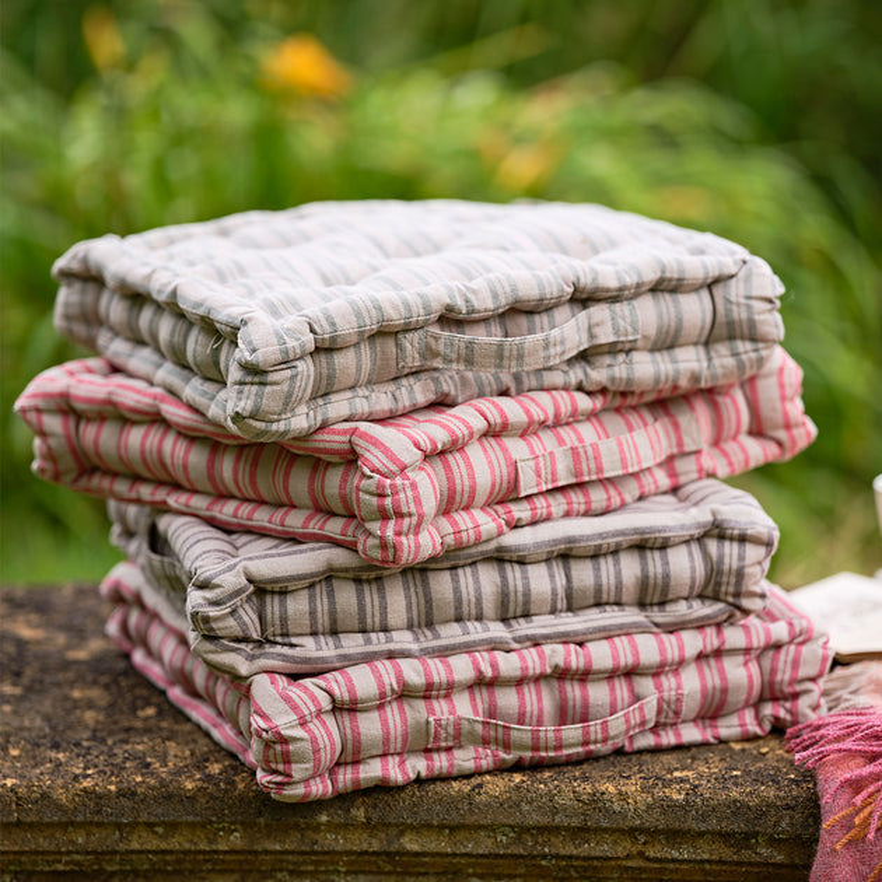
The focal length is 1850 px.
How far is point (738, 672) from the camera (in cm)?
122.0
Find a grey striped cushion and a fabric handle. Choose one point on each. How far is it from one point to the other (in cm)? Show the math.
Grey striped cushion: at (413, 308), depth ≈ 112.7 cm
Fabric handle: at (550, 734), depth ≈ 117.9 cm
Difference in the image plane ≈ 28.2 cm
Depth difference = 117.9 - 112.7 = 5.2 cm
Total distance = √(difference in the image plane² + depth difference²) = √(28.2² + 5.2²) = 28.7 cm
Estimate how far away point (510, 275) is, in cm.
116.6
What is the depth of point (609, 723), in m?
1.190
